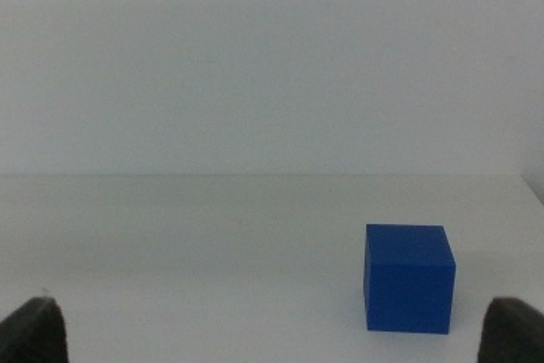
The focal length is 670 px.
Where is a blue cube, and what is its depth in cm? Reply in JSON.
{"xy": [410, 263], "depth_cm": 40.8}
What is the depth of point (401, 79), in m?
0.620
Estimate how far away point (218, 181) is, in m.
0.656
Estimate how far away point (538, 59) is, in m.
0.603
